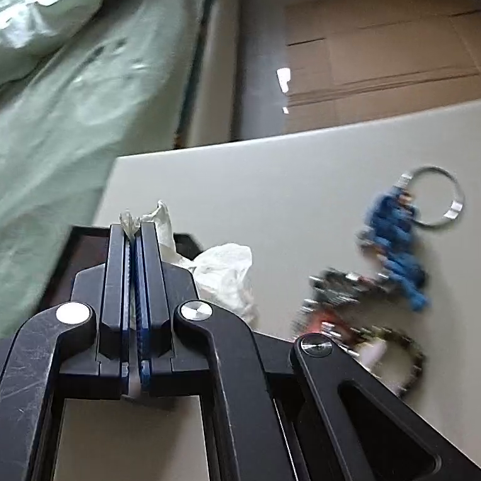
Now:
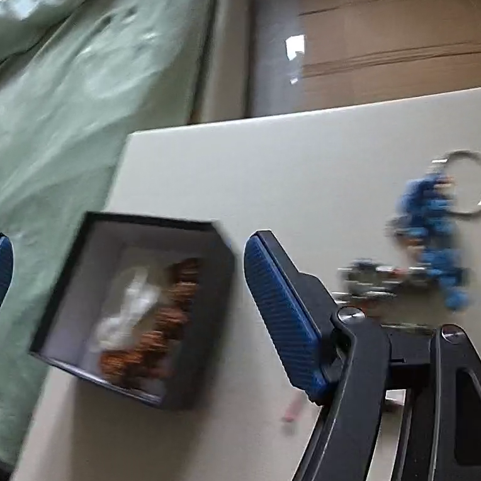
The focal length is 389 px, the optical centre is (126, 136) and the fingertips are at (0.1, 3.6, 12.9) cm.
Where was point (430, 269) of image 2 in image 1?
[393, 277]
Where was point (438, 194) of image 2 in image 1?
[401, 207]
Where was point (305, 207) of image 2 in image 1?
[279, 222]
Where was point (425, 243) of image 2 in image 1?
[389, 253]
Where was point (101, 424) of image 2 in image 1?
[86, 425]
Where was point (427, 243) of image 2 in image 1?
[390, 253]
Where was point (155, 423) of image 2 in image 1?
[138, 424]
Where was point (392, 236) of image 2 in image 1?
[360, 247]
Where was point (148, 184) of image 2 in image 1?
[132, 204]
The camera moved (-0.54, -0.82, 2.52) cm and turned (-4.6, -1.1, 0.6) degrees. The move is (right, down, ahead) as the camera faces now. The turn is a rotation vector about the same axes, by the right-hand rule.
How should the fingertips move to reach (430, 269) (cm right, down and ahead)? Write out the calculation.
Match in image 1: (393, 277)
Lens distortion: too large to triangulate
Estimated depth ≈ 16.2 cm
Right of the camera ≈ 17.4 cm
Down from the camera ≈ 7.6 cm
Offset = (right, down, depth) - fingertips = (17.4, 7.6, 16.2) - (0.1, 3.6, 12.9) = (17.3, 4.0, 3.3) cm
Would the fingertips close on that exact spot? no
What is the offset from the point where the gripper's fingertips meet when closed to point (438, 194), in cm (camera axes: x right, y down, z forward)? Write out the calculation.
Match in image 1: (401, 207)
Lens distortion: too large to triangulate
Estimated depth ≈ 17.4 cm
Right of the camera ≈ 18.6 cm
Down from the camera ≈ 3.4 cm
Offset = (right, down, depth) - fingertips = (18.6, 3.4, 17.4) - (0.1, 3.6, 12.9) = (18.5, -0.2, 4.5) cm
Would the fingertips close on that exact spot? no
